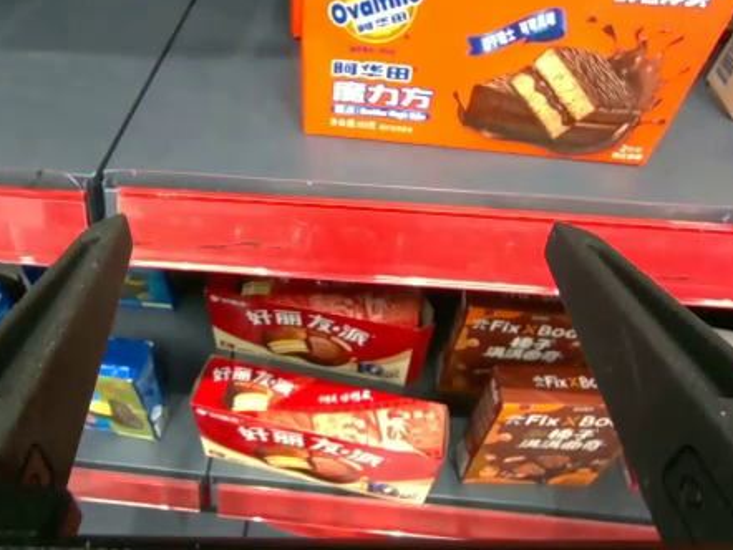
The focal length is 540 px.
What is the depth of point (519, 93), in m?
0.24
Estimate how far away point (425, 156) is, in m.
0.27
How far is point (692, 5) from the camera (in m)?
0.20
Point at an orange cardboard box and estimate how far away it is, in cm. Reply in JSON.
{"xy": [524, 45], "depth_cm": 22.8}
